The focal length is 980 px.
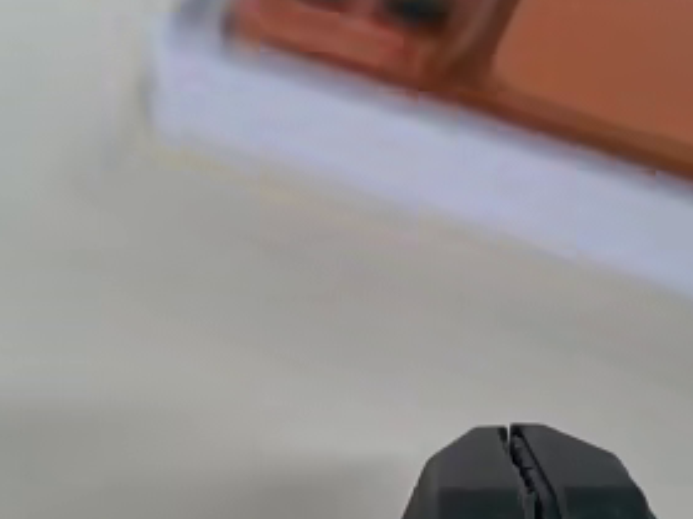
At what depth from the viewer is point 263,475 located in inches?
4.72

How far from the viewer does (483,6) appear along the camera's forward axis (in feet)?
0.55

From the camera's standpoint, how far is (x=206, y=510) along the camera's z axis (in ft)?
0.38

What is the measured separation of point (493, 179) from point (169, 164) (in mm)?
50

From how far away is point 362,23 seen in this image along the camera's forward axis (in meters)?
0.16

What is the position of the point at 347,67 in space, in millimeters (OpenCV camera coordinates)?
(0, -29, 156)

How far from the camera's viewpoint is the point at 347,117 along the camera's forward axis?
152 millimetres

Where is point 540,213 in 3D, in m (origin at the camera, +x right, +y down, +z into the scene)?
(0.030, -0.007, 0.151)

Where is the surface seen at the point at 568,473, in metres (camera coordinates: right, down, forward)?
(0.018, 0.017, 0.076)

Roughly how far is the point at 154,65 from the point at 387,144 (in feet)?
0.14

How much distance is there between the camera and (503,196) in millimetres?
151

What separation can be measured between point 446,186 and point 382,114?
0.049 feet

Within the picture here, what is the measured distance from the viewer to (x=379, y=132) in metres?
0.15

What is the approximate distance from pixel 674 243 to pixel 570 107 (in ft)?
0.09

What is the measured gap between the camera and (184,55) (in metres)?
0.15

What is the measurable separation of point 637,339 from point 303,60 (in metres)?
0.07

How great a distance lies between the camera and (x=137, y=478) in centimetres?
11.9

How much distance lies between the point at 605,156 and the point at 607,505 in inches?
3.37
